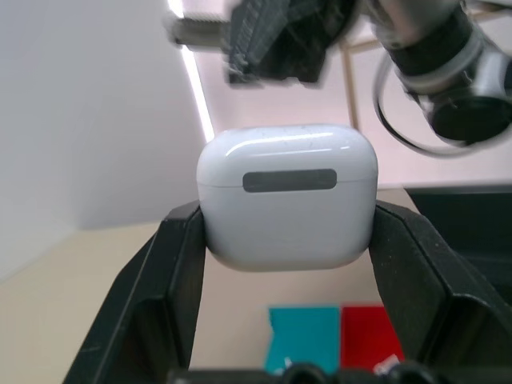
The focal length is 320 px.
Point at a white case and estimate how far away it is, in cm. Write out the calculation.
Location: (289, 192)
Opposite edges: (200, 202), (375, 194)
Apparent size = √((375 - 200)² + (202 - 194)²) = 175 px
Real size ≈ 4.8 cm
Depth = focal length · real size / apparent size = 320 · 4.8 / 175 = 8.8 cm
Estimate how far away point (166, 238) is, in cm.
7.5
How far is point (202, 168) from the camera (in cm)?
8.5
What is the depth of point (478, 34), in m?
0.239
